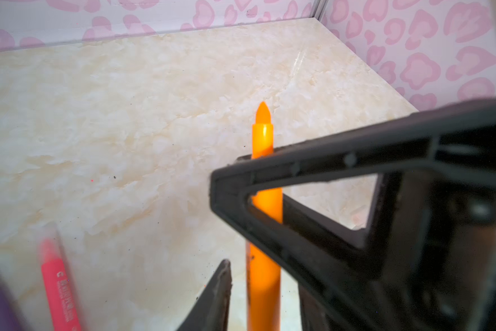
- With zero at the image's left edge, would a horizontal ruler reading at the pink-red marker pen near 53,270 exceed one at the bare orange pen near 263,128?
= no
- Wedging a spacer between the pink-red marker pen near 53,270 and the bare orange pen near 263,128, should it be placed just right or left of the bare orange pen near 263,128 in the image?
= left
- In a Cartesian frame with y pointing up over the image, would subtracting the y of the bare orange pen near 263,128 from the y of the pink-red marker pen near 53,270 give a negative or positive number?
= negative
